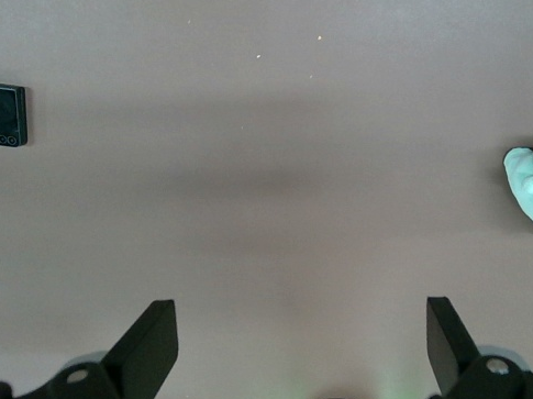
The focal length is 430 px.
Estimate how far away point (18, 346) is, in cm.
68.3
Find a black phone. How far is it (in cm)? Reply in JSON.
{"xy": [1, 111], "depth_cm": 57.0}
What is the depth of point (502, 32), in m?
0.53
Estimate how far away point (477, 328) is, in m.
0.63
